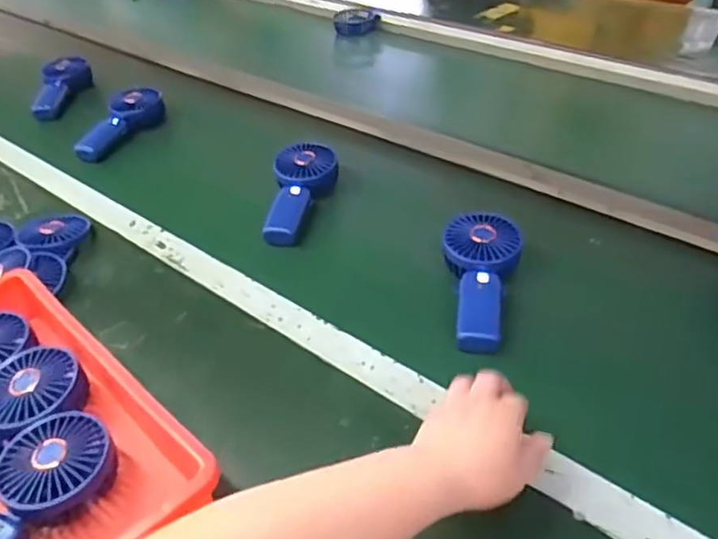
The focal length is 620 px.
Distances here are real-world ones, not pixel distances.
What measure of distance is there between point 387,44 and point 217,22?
0.804m

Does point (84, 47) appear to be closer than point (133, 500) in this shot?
No

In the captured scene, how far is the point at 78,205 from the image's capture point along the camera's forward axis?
89.3 centimetres

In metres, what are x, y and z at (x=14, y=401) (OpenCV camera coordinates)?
(-0.305, 0.117, 0.553)

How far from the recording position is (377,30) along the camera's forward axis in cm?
137.8

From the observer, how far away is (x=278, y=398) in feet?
2.069

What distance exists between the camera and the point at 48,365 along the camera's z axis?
0.572m

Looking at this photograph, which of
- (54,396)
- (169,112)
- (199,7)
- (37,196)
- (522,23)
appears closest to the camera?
(54,396)

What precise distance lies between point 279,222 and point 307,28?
54.28 inches

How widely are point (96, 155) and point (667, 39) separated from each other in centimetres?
147.7

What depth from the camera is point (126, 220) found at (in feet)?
2.768

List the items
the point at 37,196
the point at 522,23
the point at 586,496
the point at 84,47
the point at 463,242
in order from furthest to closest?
1. the point at 522,23
2. the point at 84,47
3. the point at 37,196
4. the point at 463,242
5. the point at 586,496

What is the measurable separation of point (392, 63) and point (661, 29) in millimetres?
780

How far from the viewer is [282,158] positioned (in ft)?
2.860

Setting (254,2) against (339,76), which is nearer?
(339,76)

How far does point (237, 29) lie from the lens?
6.490ft

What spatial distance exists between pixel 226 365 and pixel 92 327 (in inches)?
6.40

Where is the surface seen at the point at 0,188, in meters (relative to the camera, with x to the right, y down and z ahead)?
(-0.546, -0.123, 0.951)

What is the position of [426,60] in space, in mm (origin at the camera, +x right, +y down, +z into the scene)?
(154, -474, 1413)

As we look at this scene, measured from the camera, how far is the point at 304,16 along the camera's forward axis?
1972 millimetres

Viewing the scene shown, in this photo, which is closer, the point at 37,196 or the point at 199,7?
the point at 37,196

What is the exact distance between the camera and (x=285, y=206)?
80.3 cm

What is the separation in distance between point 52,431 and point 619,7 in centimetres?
165.3
